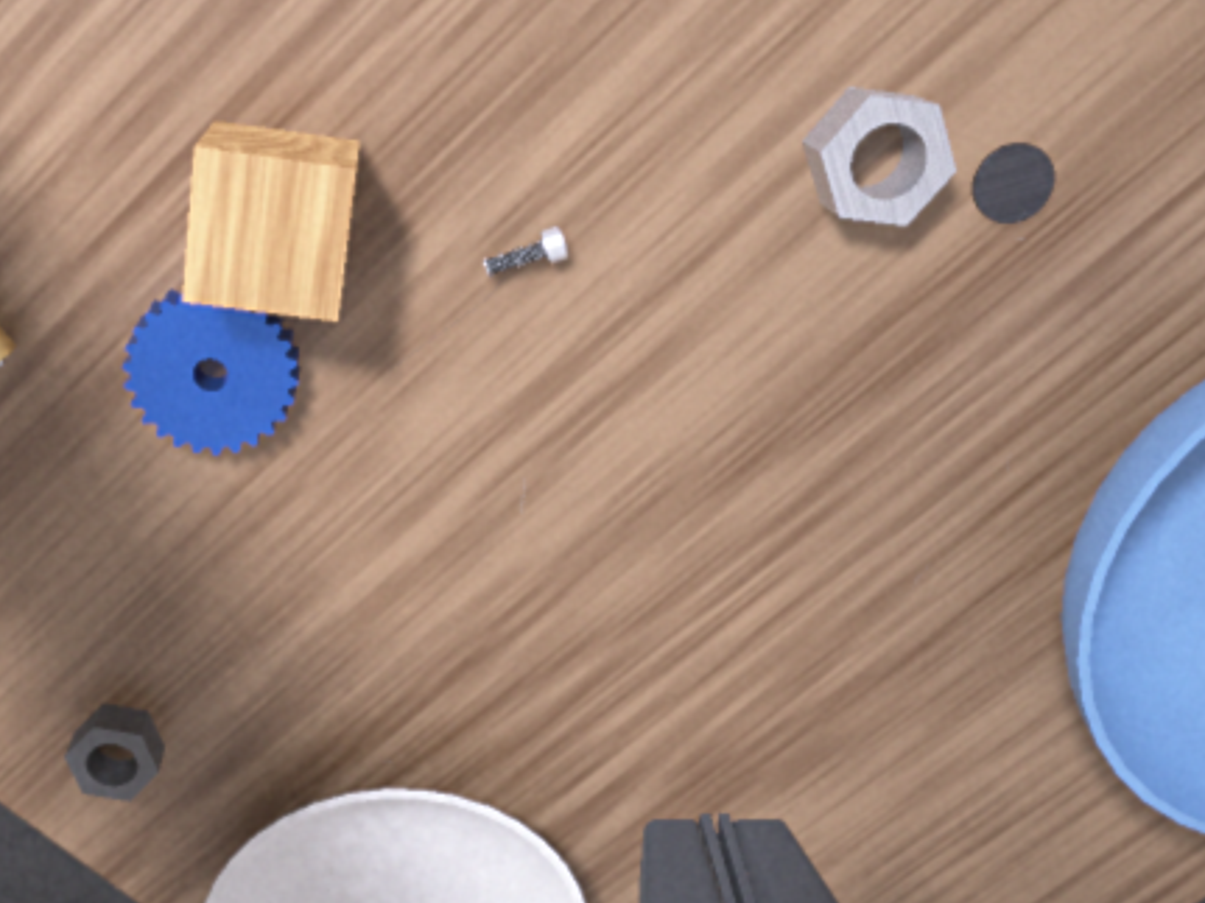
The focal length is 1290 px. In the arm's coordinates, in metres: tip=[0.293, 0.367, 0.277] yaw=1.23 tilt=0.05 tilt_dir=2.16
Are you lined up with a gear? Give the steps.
Gear: pixel (199, 395)
Spot straight below the gripper: (533, 328)
Error right in the picture: about -0.094 m
Error up in the picture: about -0.015 m
Picture right, in the arm's axes = (cos(yaw), sin(yaw)) = (cos(1.23), sin(1.23)) = (0.334, 0.942)
Picture up, in the arm's axes = (-sin(yaw), cos(yaw)) = (-0.942, 0.334)
Move = error right * picture right + error up * picture up = -0.094 * (0.334, 0.942) + (-0.015) * (-0.942, 0.334) = (-0.017, -0.094) m
New position = tip + move = (0.293, 0.367) + (-0.017, -0.094) = (0.276, 0.273) m
Length of the move = sqrt((-0.017)^2 + (-0.094)^2) = 0.096 m
Lined up (within 0.02 m)? 0.096 >= 0.02, so no
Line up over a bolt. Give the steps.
Bolt: pixel (529, 253)
Spot straight below the gripper: (533, 328)
Error right in the picture: about -0.002 m
Error up in the picture: about 0.024 m
Picture right, in the arm's axes = (cos(yaw), sin(yaw)) = (cos(1.23), sin(1.23)) = (0.334, 0.942)
Picture up, in the arm's axes = (-sin(yaw), cos(yaw)) = (-0.942, 0.334)
Move = error right * picture right + error up * picture up = -0.002 * (0.334, 0.942) + 0.024 * (-0.942, 0.334) = (-0.023, 0.006) m
New position = tip + move = (0.293, 0.367) + (-0.023, 0.006) = (0.270, 0.373) m
Length of the move = sqrt((-0.023)^2 + 0.006^2) = 0.024 m
Lined up already (within 0.02 m)? 0.024 >= 0.02, so no
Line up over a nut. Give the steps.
Nut: pixel (910, 171)
Spot straight below the gripper: (533, 328)
Error right in the picture: about 0.100 m
Error up in the picture: about 0.046 m
Picture right, in the arm's axes = (cos(yaw), sin(yaw)) = (cos(1.23), sin(1.23)) = (0.334, 0.942)
Picture up, in the arm's axes = (-sin(yaw), cos(yaw)) = (-0.942, 0.334)
Move = error right * picture right + error up * picture up = 0.100 * (0.334, 0.942) + 0.046 * (-0.942, 0.334) = (-0.010, 0.110) m
New position = tip + move = (0.293, 0.367) + (-0.010, 0.110) = (0.283, 0.477) m
Length of the move = sqrt((-0.010)^2 + 0.110^2) = 0.110 m
Lined up already (within 0.02 m)? 0.110 >= 0.02, so no
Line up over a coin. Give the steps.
Coin: pixel (1013, 183)
Spot straight below the gripper: (533, 328)
Error right in the picture: about 0.132 m
Error up in the picture: about 0.040 m
Picture right, in the arm's axes = (cos(yaw), sin(yaw)) = (cos(1.23), sin(1.23)) = (0.334, 0.942)
Picture up, in the arm's axes = (-sin(yaw), cos(yaw)) = (-0.942, 0.334)
Move = error right * picture right + error up * picture up = 0.132 * (0.334, 0.942) + 0.040 * (-0.942, 0.334) = (0.006, 0.138) m
New position = tip + move = (0.293, 0.367) + (0.006, 0.138) = (0.299, 0.505) m
Length of the move = sqrt(0.006^2 + 0.138^2) = 0.138 m
Lined up already (within 0.02 m)? 0.138 >= 0.02, so no
